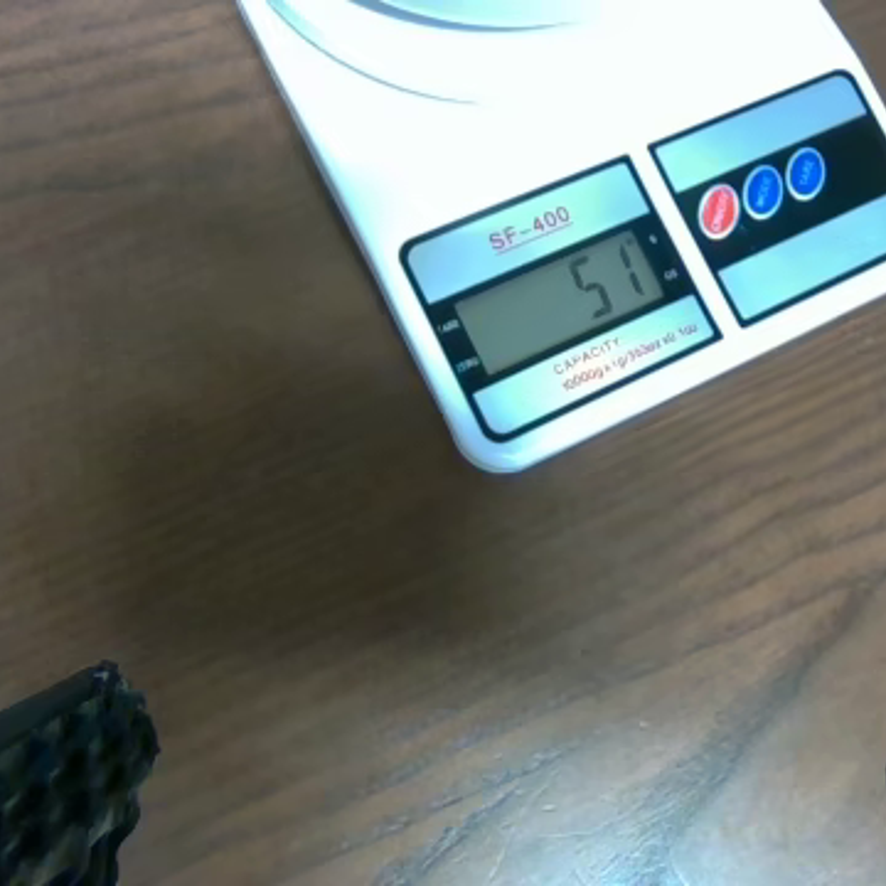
To reach the little coloured buttons located at (761, 188), the hand has to go right.
The forward distance from the fingertips along the gripper's pointing direction to the little coloured buttons located at (761, 188) is 15.3 cm.
